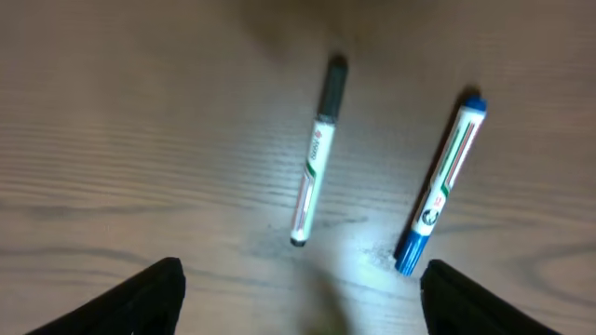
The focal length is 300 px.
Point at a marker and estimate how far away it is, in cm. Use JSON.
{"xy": [472, 111], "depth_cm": 19.1}
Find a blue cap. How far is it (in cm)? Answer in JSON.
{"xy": [411, 252], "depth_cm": 22.7}
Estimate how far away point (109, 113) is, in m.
0.23
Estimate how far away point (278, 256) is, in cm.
25.5
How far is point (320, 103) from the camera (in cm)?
20.8
